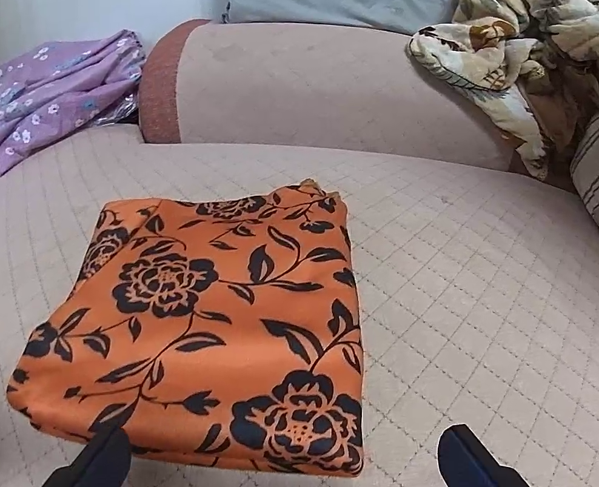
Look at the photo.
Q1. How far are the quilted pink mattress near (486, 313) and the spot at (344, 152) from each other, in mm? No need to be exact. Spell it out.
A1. three hundred seventy-one millimetres

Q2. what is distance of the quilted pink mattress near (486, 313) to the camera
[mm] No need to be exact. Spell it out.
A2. three hundred thirty-six millimetres

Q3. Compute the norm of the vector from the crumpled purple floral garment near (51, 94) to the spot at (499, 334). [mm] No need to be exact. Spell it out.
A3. eight hundred thirty-one millimetres

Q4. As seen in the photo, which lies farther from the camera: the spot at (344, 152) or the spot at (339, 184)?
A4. the spot at (344, 152)

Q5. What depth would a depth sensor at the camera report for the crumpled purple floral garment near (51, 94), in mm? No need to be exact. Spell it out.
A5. five hundred eighty-three millimetres

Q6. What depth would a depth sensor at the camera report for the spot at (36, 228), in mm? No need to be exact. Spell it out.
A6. four hundred twenty millimetres

